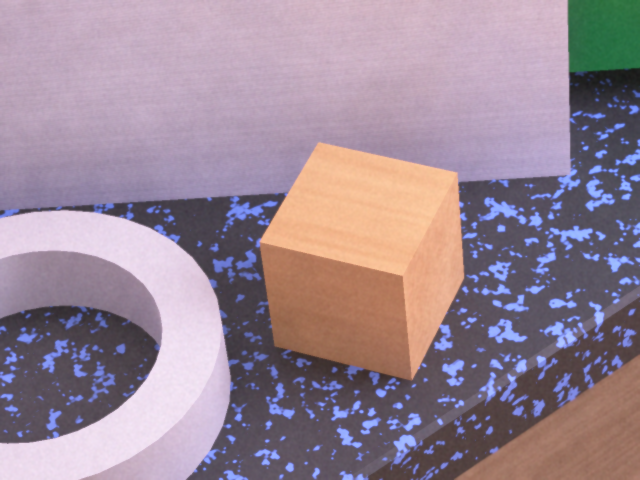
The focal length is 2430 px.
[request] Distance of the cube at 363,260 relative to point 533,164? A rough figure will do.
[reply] 10 cm
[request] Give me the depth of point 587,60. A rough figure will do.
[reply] 78 cm
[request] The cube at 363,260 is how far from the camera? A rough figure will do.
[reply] 69 cm
